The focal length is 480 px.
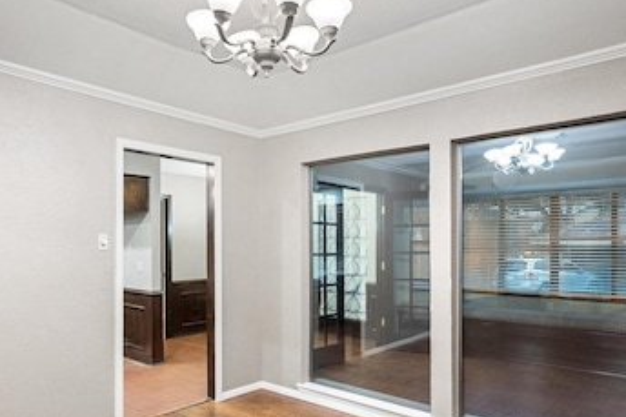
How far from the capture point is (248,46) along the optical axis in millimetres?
2070

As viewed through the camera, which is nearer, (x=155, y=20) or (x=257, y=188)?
(x=155, y=20)

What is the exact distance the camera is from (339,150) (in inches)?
163

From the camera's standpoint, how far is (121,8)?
2.67 m

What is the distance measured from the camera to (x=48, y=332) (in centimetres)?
300

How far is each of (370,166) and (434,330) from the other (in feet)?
4.87

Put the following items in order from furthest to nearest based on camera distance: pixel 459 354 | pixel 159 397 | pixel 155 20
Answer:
pixel 159 397 > pixel 459 354 > pixel 155 20

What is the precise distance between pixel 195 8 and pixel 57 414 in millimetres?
2711

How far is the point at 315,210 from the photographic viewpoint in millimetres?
4459

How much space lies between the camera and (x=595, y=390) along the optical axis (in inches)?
149

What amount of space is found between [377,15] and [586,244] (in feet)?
6.23

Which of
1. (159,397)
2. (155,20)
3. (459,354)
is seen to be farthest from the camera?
(159,397)

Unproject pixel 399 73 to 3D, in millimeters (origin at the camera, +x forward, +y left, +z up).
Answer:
(3443, -572, 892)

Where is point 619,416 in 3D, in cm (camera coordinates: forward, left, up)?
(336, -211, -146)

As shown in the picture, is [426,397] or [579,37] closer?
[579,37]

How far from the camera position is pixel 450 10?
9.15 ft

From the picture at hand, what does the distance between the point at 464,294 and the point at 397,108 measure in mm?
1477

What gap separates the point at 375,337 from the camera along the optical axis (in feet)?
14.4

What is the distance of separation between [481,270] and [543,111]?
110 centimetres

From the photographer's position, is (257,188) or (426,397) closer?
(426,397)

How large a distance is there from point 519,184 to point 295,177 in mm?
1874

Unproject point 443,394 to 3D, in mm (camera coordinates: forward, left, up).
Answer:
(3383, -921, -1341)

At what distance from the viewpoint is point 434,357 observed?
346 cm
